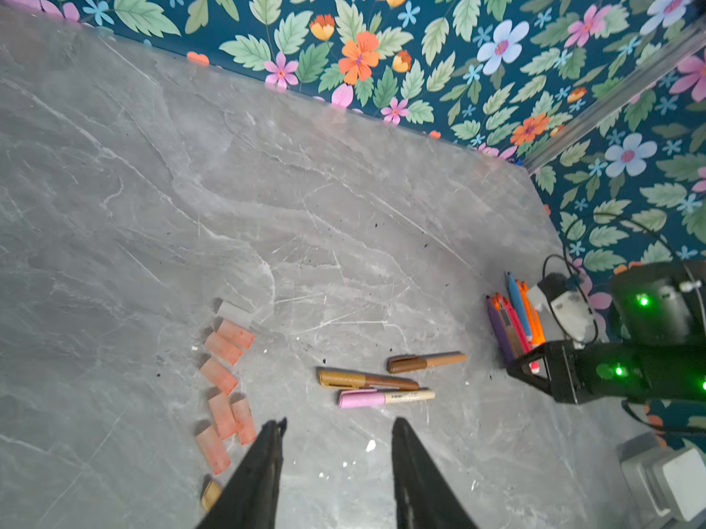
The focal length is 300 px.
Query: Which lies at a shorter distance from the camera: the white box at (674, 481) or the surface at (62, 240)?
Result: The closer one is the surface at (62, 240).
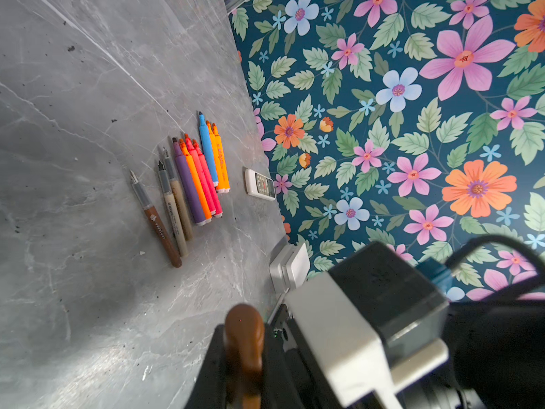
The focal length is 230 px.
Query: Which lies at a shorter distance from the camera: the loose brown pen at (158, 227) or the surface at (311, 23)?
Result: The closer one is the loose brown pen at (158, 227).
